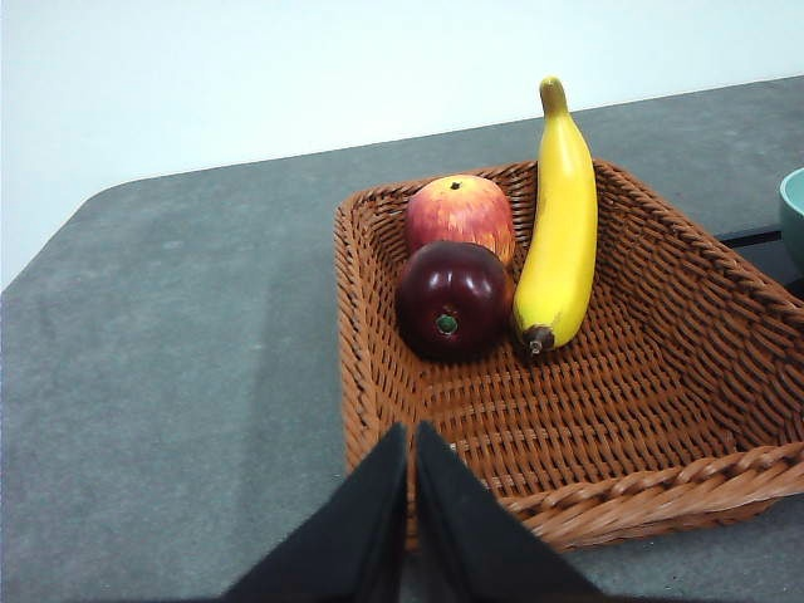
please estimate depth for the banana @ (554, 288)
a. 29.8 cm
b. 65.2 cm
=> a
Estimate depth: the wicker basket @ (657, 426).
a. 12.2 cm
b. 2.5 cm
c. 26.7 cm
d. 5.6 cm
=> c
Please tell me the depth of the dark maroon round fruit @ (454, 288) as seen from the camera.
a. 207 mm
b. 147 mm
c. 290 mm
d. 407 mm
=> c
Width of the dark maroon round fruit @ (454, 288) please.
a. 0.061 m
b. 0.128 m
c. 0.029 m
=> a
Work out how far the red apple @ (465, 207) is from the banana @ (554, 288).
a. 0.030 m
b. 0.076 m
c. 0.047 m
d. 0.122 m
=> b
